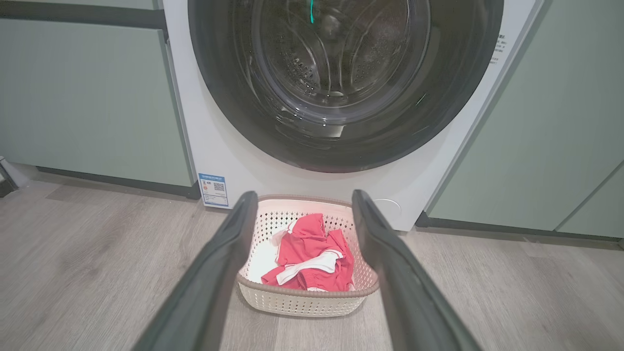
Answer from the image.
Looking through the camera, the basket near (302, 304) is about 458 millimeters away.
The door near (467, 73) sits 403 millimeters from the camera.
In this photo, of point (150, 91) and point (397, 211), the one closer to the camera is point (150, 91).
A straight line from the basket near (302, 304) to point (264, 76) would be 455 millimeters long.
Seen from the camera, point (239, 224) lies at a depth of 88 millimeters.
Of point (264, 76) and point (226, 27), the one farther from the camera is point (264, 76).
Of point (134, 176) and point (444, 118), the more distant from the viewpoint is point (134, 176).
